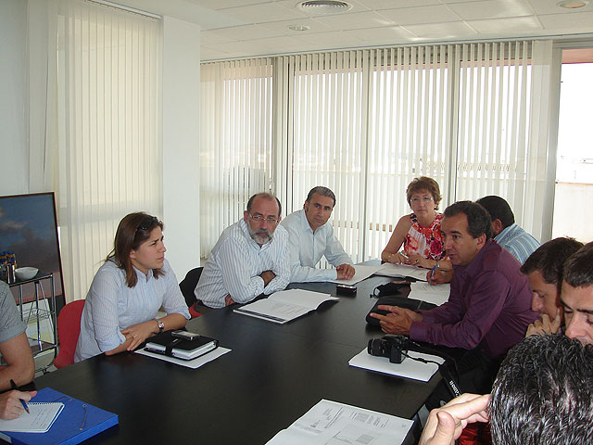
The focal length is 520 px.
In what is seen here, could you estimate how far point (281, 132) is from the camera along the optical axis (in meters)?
7.24

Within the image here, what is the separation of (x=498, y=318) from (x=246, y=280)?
145 centimetres

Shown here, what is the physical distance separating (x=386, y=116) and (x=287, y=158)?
153cm

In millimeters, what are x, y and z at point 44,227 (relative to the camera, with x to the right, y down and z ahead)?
(-2121, 43, 4383)

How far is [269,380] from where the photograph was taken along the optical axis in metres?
2.01

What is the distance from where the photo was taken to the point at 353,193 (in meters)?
6.78

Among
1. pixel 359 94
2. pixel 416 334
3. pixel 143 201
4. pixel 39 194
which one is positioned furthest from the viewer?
pixel 359 94

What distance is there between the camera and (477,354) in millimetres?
2547

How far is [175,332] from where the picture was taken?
7.72 feet

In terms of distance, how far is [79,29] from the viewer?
465cm

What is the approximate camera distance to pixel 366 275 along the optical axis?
393cm

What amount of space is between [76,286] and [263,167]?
333cm

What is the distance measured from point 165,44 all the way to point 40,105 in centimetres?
151

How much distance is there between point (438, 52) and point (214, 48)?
2801 millimetres

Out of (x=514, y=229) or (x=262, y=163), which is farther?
(x=262, y=163)

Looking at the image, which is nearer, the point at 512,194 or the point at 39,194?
the point at 39,194

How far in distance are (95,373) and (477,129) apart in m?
5.17

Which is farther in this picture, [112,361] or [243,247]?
[243,247]

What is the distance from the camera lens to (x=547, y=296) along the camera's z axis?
208cm

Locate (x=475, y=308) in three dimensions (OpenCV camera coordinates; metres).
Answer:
(0.86, 0.41, 2.50)

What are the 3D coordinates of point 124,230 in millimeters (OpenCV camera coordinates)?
(-895, 41, 2717)

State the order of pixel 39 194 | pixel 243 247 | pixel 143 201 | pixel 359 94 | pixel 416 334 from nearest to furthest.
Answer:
pixel 416 334
pixel 243 247
pixel 39 194
pixel 143 201
pixel 359 94
